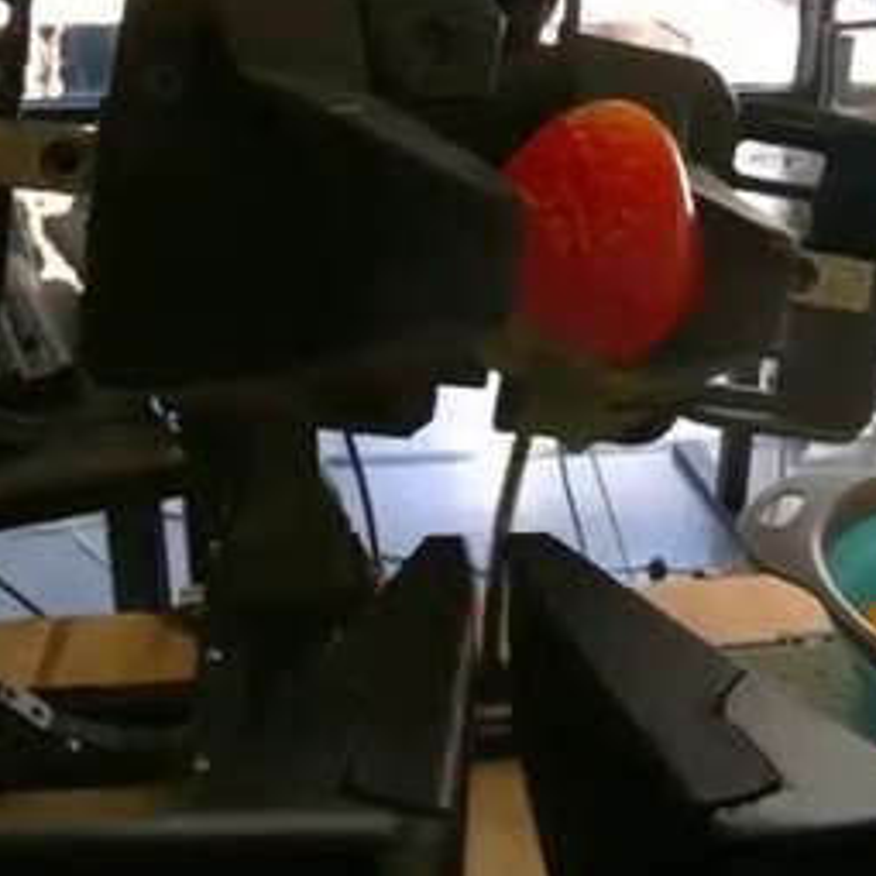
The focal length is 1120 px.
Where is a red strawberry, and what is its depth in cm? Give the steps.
Pixel: (599, 173)
Edges: (595, 105), (613, 362)
Apparent span = sqrt((613 - 595)^2 + (362 - 105)^2) = 258 px
True span ≈ 2.9 cm
Distance = focal length * true span / apparent span = 1120 * 2.9 / 258 = 12.6 cm
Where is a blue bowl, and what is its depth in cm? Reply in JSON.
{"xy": [860, 534], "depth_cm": 45.9}
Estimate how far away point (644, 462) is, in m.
3.00
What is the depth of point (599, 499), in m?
2.76
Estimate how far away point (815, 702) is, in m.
0.46
